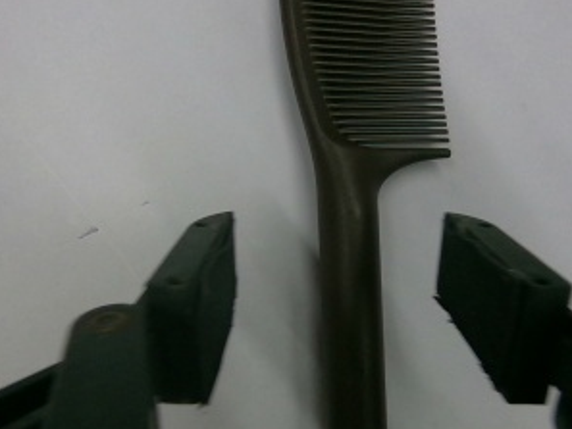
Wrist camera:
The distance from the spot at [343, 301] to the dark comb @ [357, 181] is 3.6 centimeters.
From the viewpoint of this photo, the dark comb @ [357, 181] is 12.3 centimeters away.
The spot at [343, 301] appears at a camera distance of 10.8 centimeters.
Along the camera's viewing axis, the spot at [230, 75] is 13.4 centimeters out.
